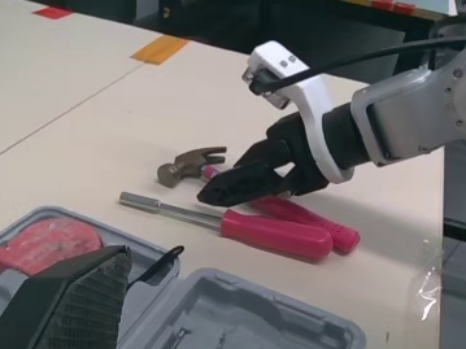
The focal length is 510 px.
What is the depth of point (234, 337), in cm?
30.0
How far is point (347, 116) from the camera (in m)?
0.375
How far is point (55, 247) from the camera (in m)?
0.326
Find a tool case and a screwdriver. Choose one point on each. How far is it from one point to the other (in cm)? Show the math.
Tool case: pixel (247, 331), depth ≈ 31.4 cm
Screwdriver: pixel (310, 241), depth ≈ 38.3 cm
Gap across the image ≈ 6.9 cm
Depth gap = 38.3 − 31.4 = 6.9 cm
Distance = √(gap across the image² + depth gap²) = √(6.9² + 6.9²) = 9.8 cm
